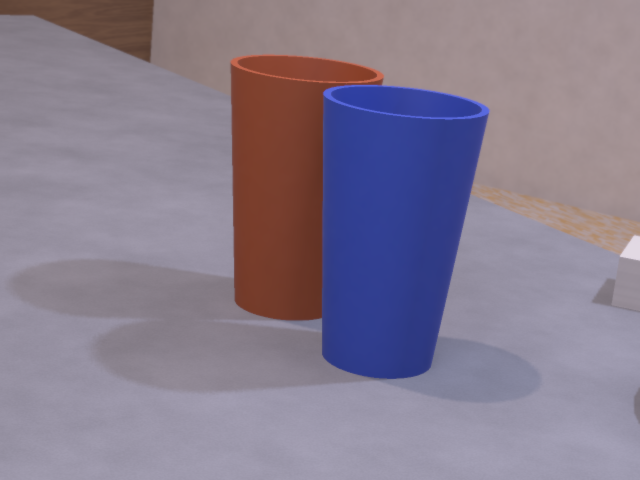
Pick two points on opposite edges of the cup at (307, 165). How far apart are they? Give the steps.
Actual span ≈ 12.1 cm
Edges: (307, 57), (307, 319)
Span in the image = 319 − 57 = 262 px
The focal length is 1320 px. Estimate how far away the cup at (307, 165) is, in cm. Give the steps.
Depth = focal length × actual span ÷ span in the image = 1320 × 12.1 ÷ 262 = 61.0 cm
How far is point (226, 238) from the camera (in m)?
0.700
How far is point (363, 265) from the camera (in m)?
0.518
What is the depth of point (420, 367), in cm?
54.0
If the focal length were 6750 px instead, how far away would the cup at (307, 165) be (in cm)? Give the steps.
Depth = focal length × actual span ÷ span in the image = 6750 × 12.1 ÷ 262 = 311.7 cm
